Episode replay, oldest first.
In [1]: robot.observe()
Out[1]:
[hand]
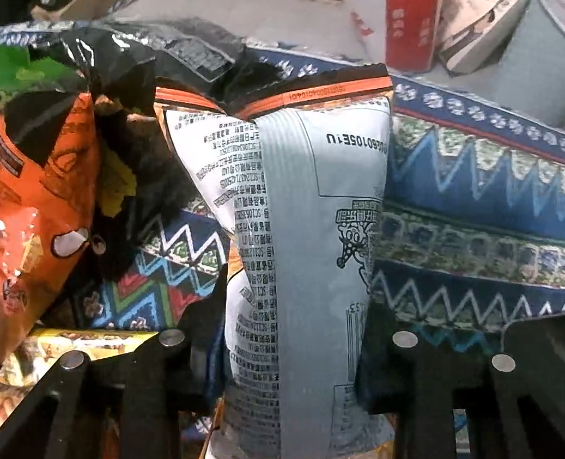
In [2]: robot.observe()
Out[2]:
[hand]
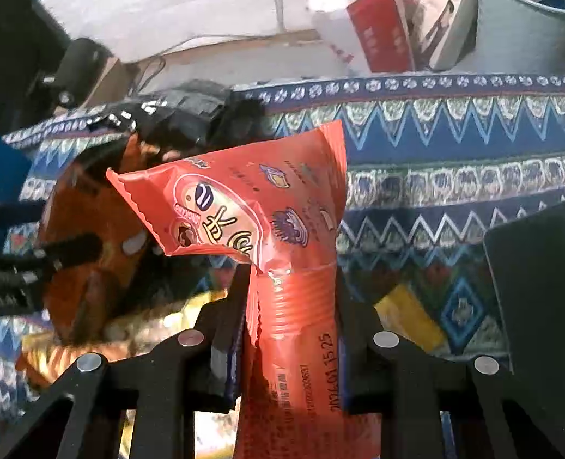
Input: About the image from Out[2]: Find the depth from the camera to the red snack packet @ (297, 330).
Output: 88 mm
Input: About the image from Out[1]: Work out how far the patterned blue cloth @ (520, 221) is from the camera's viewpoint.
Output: 159 mm
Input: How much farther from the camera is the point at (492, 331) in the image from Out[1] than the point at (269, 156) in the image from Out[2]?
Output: 43 mm
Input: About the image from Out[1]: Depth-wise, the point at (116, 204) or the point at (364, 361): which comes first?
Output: the point at (364, 361)
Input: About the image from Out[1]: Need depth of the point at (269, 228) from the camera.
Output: 80 mm
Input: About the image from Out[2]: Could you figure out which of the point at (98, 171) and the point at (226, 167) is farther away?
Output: the point at (98, 171)
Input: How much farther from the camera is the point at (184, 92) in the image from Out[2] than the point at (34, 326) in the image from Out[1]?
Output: 78 mm
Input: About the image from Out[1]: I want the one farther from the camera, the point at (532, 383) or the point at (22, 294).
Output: the point at (22, 294)
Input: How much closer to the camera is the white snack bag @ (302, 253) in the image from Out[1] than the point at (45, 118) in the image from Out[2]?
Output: 737 mm
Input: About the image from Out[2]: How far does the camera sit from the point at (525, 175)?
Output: 186 mm
